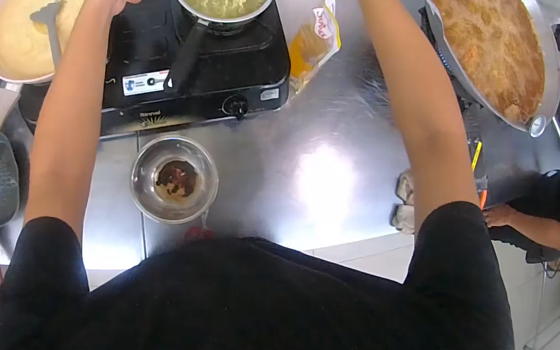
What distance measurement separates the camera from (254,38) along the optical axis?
641mm

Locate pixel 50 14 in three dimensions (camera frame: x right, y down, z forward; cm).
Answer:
(-44.2, -31.2, 50.0)

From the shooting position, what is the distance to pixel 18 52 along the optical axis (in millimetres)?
494

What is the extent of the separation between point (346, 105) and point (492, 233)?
31.71 inches

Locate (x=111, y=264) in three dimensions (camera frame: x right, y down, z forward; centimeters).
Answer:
(-36.0, 20.7, 66.6)

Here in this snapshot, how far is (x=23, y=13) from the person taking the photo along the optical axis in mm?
484

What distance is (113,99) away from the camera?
607 millimetres

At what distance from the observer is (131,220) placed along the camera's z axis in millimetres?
701

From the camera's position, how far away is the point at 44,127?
32.3 cm

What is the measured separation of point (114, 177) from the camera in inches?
27.46

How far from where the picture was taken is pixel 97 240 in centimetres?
66.3

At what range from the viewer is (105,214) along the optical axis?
679mm

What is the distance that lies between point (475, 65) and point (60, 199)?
2.565 feet

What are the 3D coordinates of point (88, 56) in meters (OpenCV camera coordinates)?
(-0.227, -0.142, 0.344)
